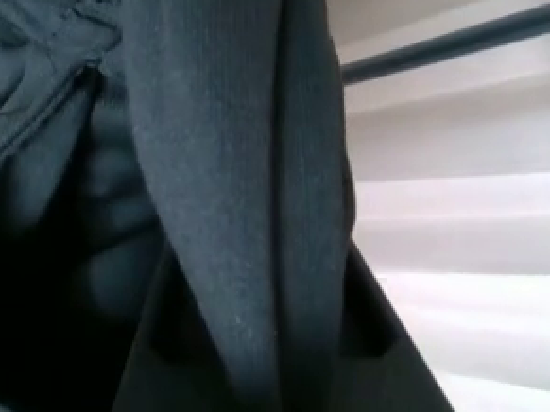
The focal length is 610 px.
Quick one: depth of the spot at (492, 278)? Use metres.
About 1.022 metres.

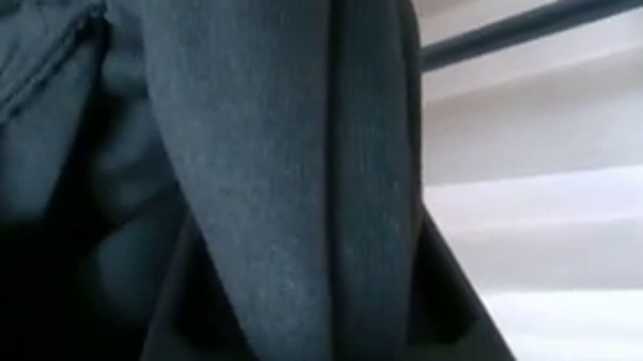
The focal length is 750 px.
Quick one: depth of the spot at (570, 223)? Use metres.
About 1.032 metres.

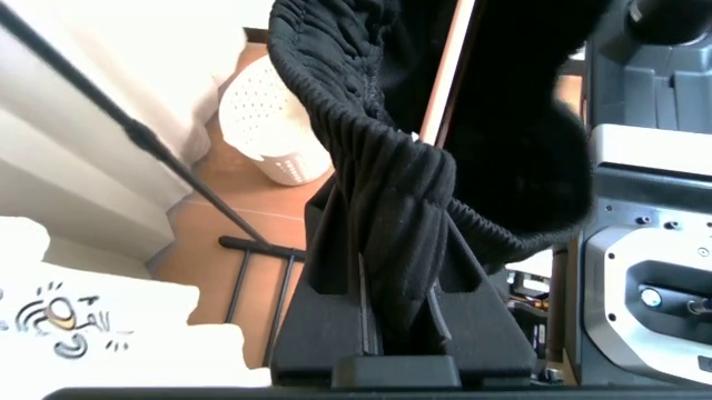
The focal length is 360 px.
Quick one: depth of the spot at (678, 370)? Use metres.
About 0.324 metres.

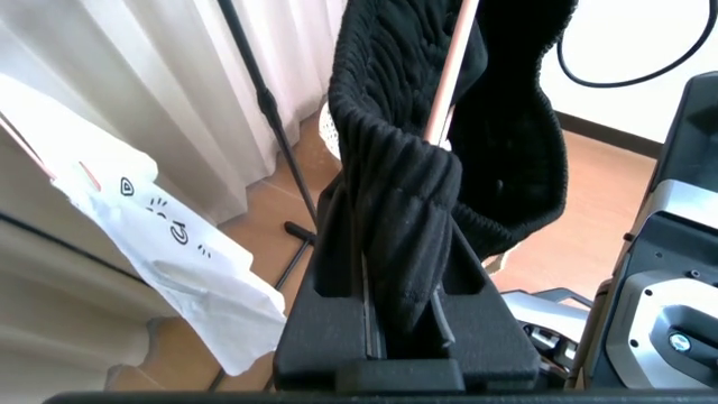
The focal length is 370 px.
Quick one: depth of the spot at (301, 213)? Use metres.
About 1.534 metres.

